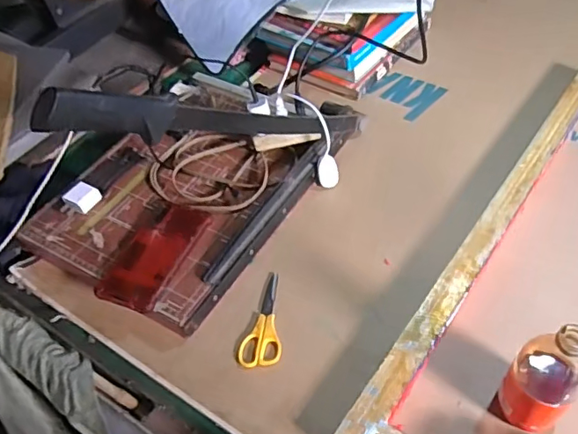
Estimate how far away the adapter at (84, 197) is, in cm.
73.5
